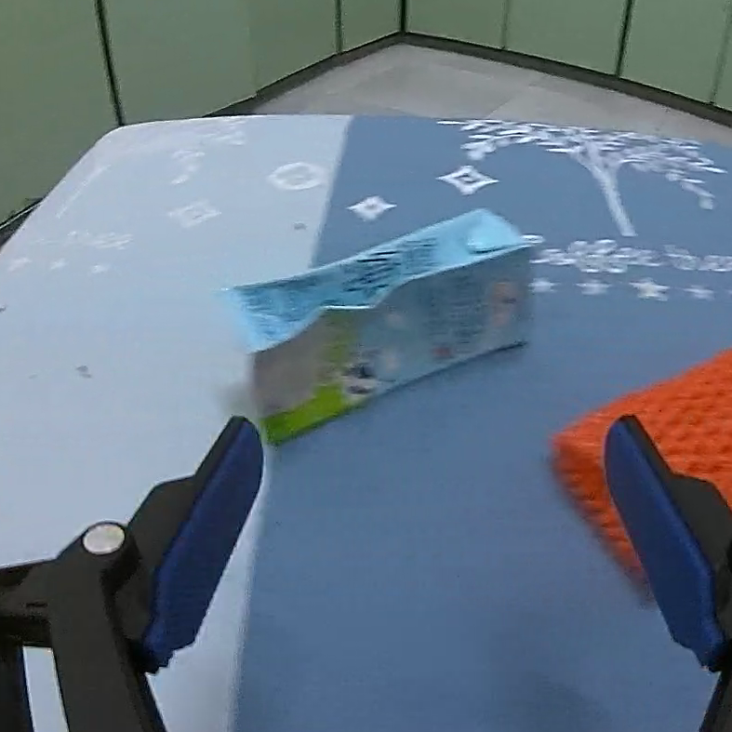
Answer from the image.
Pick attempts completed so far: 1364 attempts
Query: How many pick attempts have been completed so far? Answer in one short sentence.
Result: So far, 1364 pick attempts have been completed.
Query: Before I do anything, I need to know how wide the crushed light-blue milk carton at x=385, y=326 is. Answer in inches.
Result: The true width of the crushed light-blue milk carton at x=385, y=326 is 2.1 inches.
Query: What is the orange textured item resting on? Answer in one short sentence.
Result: The orange textured item is on the blue and white patterned cloth.
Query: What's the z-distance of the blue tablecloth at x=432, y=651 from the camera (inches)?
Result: Along the camera's viewing axis, the blue tablecloth at x=432, y=651 is 5.4 inches out.
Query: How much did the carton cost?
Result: Can't tell from the photo.
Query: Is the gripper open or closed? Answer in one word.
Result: Open
